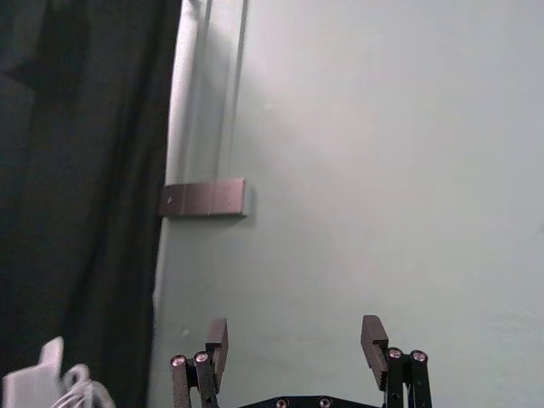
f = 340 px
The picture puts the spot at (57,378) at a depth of 25 cm.
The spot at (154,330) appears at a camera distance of 86 cm.
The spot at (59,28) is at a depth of 78 cm.
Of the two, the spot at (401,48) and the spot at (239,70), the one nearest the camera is the spot at (401,48).
